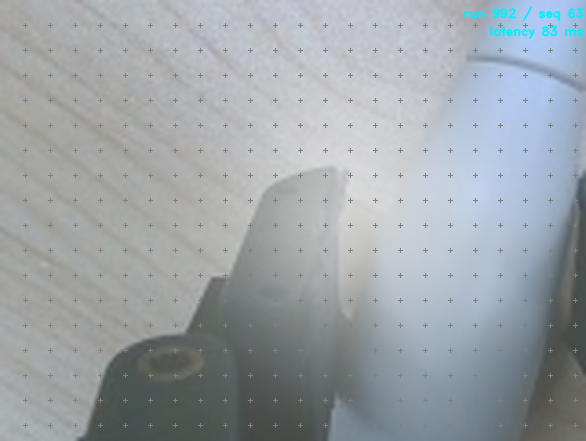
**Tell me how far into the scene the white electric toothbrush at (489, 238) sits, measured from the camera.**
8.1 centimetres

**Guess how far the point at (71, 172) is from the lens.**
12.4 centimetres

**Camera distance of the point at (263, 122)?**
11.8 centimetres

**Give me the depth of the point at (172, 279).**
12.0 centimetres

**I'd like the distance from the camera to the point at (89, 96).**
12.3 centimetres

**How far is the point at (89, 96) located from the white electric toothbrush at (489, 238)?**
6.9 centimetres

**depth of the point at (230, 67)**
11.9 centimetres

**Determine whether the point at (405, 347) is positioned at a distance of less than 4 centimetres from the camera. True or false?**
false

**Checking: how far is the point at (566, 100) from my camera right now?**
8.2 centimetres

